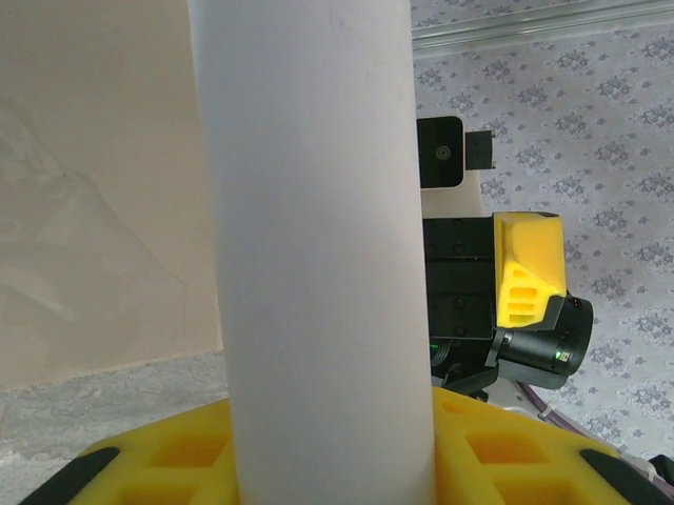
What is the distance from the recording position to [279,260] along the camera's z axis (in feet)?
0.169

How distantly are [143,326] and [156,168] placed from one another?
0.128 m

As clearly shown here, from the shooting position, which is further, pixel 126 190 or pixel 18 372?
pixel 126 190

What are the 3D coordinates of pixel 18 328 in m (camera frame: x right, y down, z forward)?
(-0.195, 0.046, 0.247)

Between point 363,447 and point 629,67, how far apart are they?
886 mm

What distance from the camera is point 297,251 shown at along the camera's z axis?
0.051m

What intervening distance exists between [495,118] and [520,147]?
0.076 meters

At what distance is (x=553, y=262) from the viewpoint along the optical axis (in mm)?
165

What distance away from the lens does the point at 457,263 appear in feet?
0.756

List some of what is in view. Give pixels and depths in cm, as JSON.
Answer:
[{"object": "sheet", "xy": [317, 264], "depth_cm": 5.1}]

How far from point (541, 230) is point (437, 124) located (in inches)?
4.09

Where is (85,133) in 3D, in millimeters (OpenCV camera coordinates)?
(-175, -82, 280)

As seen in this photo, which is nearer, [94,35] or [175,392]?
[94,35]

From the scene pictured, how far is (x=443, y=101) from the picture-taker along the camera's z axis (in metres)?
0.827

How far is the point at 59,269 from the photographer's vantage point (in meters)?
0.267

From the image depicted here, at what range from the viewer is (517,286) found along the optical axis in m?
0.167

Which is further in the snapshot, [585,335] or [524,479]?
[585,335]

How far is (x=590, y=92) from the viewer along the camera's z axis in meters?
0.725
